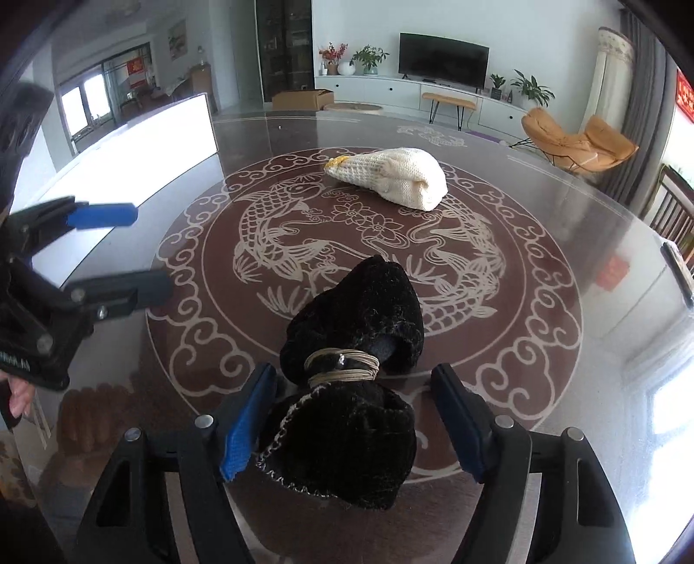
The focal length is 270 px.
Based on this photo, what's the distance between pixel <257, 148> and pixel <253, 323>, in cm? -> 29.8 centimeters
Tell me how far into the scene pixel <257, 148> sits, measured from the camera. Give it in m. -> 0.321 meters
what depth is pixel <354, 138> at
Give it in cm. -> 33.2 centimeters
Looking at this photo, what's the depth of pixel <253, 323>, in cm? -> 14.3 centimeters
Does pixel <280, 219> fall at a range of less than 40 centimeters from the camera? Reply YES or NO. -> YES
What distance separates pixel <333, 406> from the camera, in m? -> 0.078 meters
